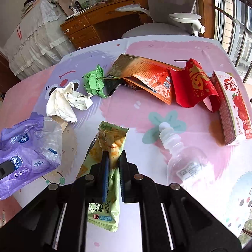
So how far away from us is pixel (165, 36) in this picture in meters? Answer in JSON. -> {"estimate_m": 0.303}
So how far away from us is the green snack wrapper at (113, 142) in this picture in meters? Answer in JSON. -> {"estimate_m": 0.113}
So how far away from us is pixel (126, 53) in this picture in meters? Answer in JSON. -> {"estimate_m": 0.308}
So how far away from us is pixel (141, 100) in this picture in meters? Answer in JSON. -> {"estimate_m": 0.229}
